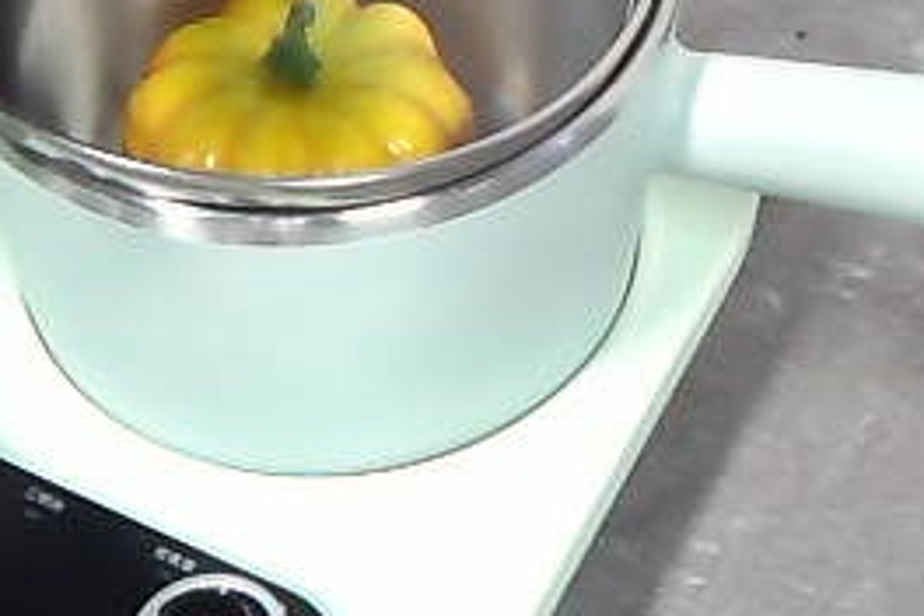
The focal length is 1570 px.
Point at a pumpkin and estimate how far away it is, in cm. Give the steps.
Position in the image: (288, 85)
Edge pixels: (141, 80), (453, 80)
Size in pixels = 453 - 141 = 312 px
Real size ≈ 7.0 cm
Depth = focal length * real size / size in pixels = 1570 * 7.0 / 312 = 35.2 cm
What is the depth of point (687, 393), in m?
0.44
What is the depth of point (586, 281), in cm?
34.2
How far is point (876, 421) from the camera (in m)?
0.43
